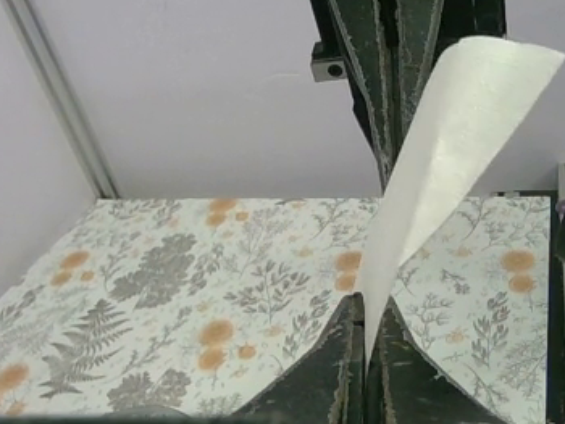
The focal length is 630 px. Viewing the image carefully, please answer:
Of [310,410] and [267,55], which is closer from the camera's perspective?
[310,410]

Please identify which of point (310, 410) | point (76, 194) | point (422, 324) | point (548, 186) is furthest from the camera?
point (76, 194)

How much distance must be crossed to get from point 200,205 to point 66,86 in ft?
0.894

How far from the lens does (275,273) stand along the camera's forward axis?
79.6 cm

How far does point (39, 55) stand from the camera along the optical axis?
3.208 ft

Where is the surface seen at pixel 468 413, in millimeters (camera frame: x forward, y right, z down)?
(78, 24, 26)

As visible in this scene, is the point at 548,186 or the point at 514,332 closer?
the point at 514,332

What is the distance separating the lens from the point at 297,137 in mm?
940

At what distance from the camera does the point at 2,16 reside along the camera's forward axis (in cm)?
93.1

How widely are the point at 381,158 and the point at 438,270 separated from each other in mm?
555

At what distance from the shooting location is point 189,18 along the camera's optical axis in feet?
2.920

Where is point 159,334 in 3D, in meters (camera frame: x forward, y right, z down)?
(0.756, -0.141, 0.143)

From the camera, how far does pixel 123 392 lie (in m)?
0.691

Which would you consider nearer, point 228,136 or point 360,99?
point 360,99

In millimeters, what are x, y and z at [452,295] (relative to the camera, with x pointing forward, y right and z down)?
(682, 188, 93)

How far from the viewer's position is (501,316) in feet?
2.094

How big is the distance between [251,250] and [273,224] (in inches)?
2.35

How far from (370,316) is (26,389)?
69.8 centimetres

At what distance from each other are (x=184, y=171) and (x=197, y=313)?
337mm

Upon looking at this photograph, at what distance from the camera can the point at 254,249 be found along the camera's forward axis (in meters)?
0.852

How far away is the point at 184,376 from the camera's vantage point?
0.688m

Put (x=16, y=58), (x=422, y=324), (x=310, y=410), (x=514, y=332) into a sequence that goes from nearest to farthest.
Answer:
(x=310, y=410) < (x=514, y=332) < (x=422, y=324) < (x=16, y=58)

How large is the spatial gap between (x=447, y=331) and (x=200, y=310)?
298mm
